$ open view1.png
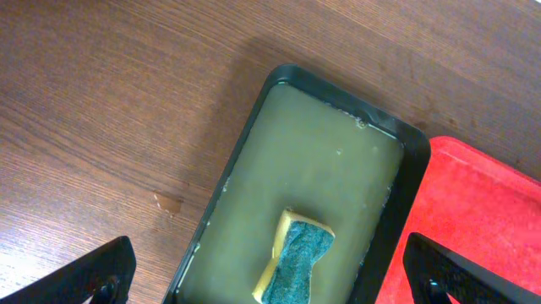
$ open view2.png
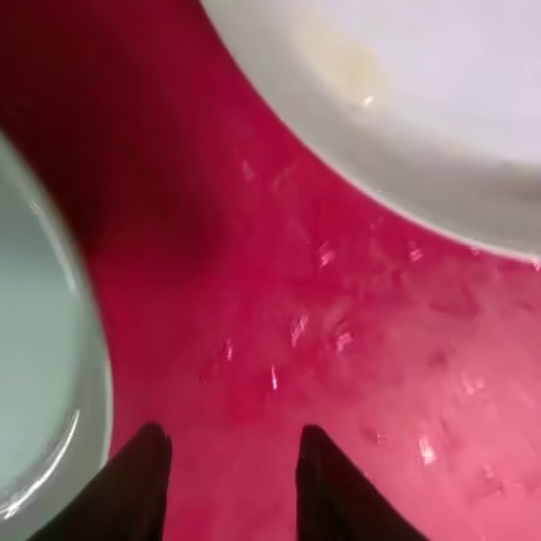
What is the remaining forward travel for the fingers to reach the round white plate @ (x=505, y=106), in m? 0.040 metres.
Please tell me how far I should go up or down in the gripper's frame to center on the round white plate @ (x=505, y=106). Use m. Up by 0.060 metres.
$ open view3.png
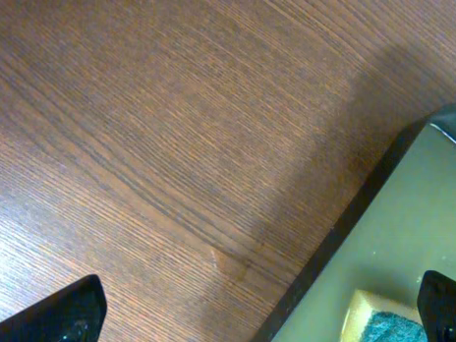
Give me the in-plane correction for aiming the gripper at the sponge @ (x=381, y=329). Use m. Right by 0.079 metres and down by 0.112 metres.
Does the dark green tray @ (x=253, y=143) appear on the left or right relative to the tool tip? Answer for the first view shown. Left.
